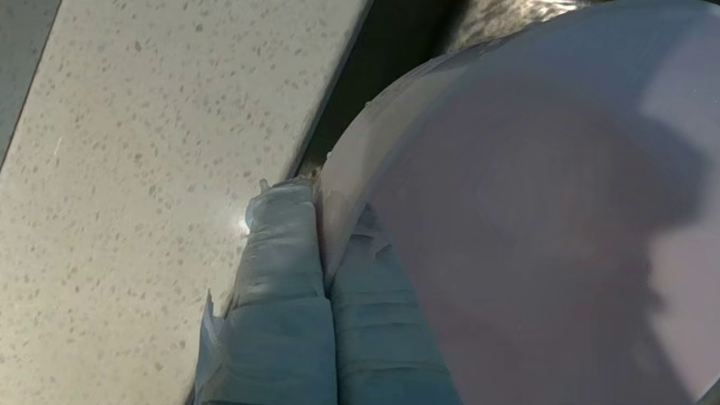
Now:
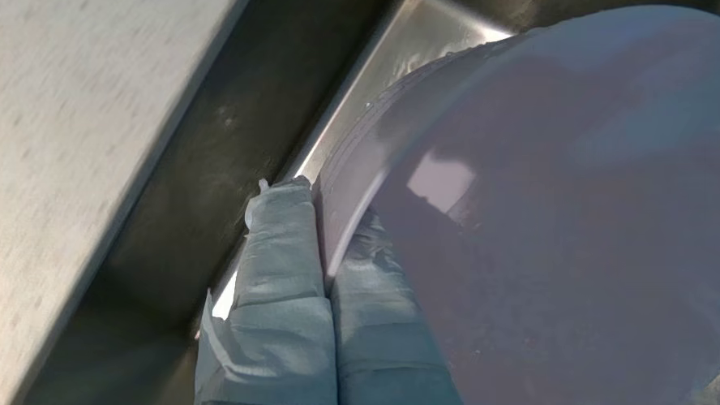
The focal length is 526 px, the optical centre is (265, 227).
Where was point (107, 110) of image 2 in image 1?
[237, 134]
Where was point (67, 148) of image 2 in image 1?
[197, 179]
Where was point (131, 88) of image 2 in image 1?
[261, 107]
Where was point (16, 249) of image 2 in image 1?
[152, 291]
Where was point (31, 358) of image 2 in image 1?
[179, 403]
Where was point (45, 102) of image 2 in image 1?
[167, 134]
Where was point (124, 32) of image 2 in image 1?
[246, 50]
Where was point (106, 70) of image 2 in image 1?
[231, 92]
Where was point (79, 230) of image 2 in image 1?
[219, 263]
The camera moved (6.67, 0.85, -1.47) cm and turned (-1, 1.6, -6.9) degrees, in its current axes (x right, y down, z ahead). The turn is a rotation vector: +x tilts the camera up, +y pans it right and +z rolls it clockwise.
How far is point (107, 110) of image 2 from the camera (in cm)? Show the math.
In image 1: (237, 134)
Lens distortion: small
Without the rotation = (237, 134) rotated by (1, -1.6, 6.9) degrees = (234, 121)
Shift in x = 234 − 107 = 127 px
Pixels from centre = 234 − 265 = -31 px
Depth = (focal length × move right − pixels from centre × move ahead) / shift = (526 × 6.67 − (-31) × (-1.47)) / 127 = (3508.42 − 45.57) / 127 = 3462.85 / 127 = 27.3 cm
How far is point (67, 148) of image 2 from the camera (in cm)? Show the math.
In image 1: (197, 179)
Lens distortion: small
Without the rotation = (197, 179) rotated by (1, -1.6, 6.9) degrees = (189, 161)
Shift in x = 189 − 67 = 122 px
Pixels from centre = 189 − 265 = -76 px
Depth = (focal length × move right − pixels from centre × move ahead) / shift = (526 × 6.67 − (-76) × (-1.47)) / 122 = (3508.42 − 111.72) / 122 = 3396.7 / 122 = 27.8 cm
